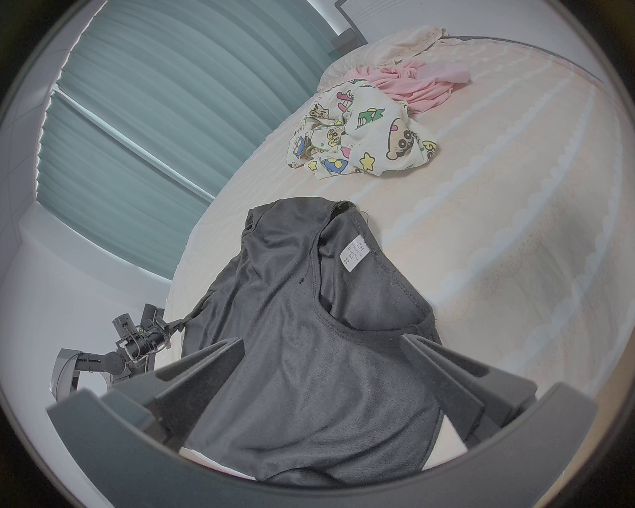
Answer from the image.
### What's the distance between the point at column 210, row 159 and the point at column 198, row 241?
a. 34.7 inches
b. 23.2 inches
a

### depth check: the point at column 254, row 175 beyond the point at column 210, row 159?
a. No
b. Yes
a

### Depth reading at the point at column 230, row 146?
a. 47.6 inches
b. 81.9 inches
a

